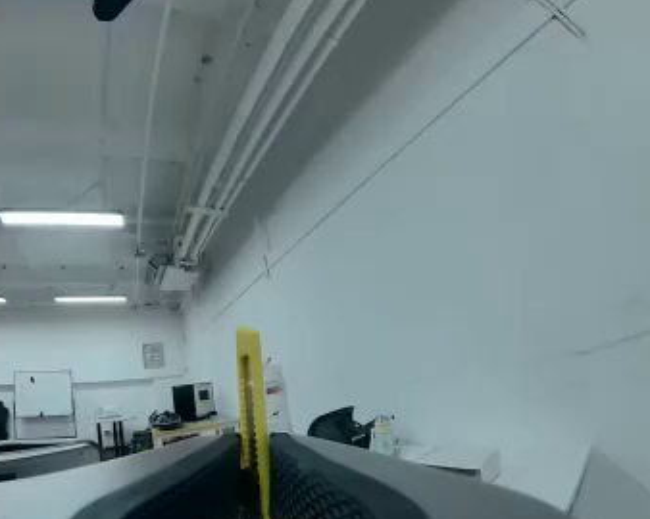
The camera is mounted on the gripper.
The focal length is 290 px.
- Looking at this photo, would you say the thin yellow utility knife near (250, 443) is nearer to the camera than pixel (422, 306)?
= Yes
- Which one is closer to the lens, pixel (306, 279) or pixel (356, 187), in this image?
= pixel (356, 187)
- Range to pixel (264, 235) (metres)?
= 2.62
